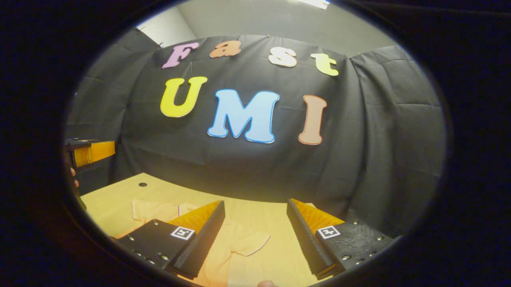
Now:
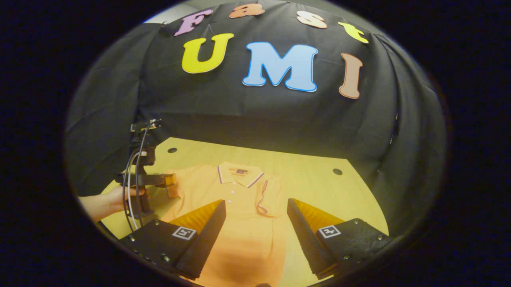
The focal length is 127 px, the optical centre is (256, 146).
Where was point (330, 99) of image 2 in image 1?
[289, 148]
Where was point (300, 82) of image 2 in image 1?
[258, 134]
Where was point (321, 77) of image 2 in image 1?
[281, 126]
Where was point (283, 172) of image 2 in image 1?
[237, 219]
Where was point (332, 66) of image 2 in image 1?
[293, 113]
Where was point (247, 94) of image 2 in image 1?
[211, 145]
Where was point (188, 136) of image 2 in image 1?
[158, 175]
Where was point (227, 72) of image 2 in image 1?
[197, 120]
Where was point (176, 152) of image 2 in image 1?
[145, 187]
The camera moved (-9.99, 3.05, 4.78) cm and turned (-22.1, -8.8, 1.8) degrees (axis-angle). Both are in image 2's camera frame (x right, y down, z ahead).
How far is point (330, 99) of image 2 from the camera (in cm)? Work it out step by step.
Same point in image 1: (289, 148)
Lens distortion: too large to triangulate
Estimated depth ≈ 49.7 cm
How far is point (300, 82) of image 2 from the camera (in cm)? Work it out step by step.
Same point in image 1: (258, 134)
Lens distortion: too large to triangulate
Estimated depth ≈ 48.9 cm
